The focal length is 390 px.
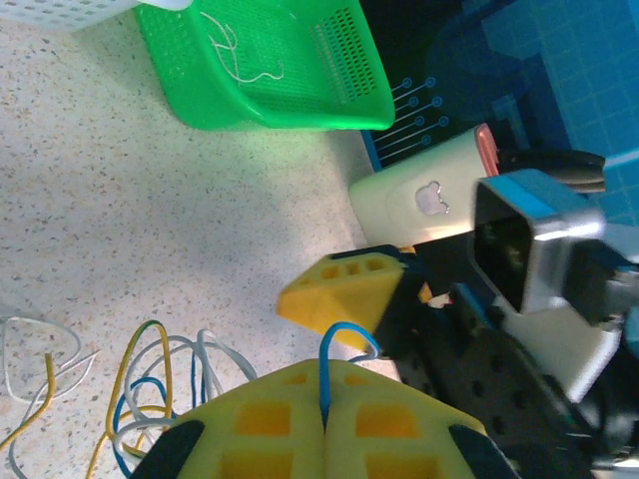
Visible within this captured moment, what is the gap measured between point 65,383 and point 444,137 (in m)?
0.65

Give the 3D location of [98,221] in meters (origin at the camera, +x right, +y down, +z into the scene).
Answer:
(-0.162, -0.013, 0.283)

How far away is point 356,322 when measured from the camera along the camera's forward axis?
204mm

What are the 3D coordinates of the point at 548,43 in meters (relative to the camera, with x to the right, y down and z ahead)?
(0.347, -0.296, 0.582)

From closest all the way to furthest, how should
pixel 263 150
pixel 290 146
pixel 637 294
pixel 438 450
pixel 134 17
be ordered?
pixel 438 450
pixel 637 294
pixel 134 17
pixel 263 150
pixel 290 146

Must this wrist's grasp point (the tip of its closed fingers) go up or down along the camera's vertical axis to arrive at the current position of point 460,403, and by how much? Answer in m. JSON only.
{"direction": "down", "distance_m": 0.037}

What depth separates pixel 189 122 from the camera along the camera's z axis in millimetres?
367

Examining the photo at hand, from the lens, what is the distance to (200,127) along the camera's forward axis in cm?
37.2

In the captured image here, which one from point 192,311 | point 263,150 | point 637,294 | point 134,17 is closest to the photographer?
point 637,294

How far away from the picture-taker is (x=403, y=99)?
0.71 meters

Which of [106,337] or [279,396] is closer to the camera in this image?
[279,396]

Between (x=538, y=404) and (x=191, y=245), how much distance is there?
288 millimetres

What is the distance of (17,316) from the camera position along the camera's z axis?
0.23m

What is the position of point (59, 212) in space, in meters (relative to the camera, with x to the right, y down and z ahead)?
(-0.178, -0.018, 0.264)

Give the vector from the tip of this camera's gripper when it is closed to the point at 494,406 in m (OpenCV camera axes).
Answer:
(0.066, 0.030, 0.055)

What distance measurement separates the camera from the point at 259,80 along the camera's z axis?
0.48m

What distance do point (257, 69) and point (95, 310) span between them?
348 mm

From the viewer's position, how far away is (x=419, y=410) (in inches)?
2.65

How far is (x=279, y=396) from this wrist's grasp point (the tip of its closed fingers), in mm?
24

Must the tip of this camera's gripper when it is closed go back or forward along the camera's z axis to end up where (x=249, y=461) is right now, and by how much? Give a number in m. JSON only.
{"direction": "back", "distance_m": 0.035}

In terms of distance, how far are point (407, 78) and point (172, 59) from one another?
0.49 metres

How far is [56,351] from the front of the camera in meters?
0.24

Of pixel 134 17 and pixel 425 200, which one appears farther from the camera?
pixel 425 200

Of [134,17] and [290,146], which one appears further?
[290,146]

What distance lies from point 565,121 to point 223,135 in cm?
51.4

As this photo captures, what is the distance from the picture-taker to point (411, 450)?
0.188 ft

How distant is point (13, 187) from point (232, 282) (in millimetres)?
183
